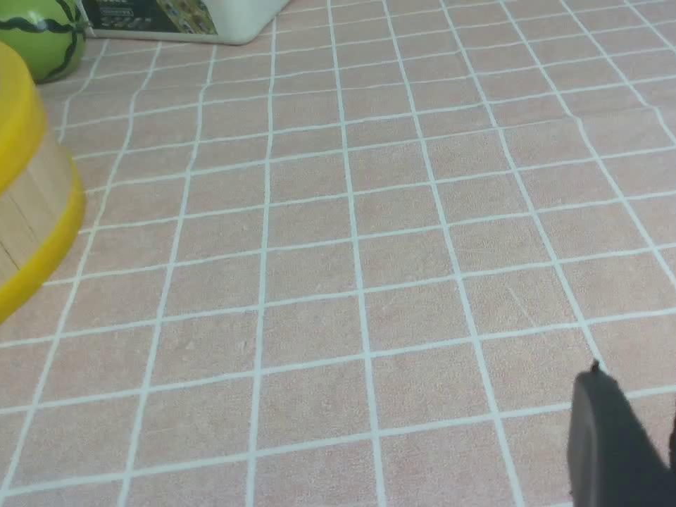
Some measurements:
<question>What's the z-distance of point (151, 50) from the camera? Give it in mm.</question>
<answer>It's 556 millimetres away.</answer>
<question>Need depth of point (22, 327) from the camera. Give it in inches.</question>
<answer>I'd say 13.0 inches.</answer>
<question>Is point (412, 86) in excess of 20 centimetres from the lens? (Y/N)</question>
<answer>Y.</answer>
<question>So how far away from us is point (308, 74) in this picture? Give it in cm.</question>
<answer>Depth: 48.6 centimetres.</answer>
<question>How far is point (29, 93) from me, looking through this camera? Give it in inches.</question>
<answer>About 13.9 inches.</answer>
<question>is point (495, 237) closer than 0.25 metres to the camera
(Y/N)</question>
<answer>N.</answer>
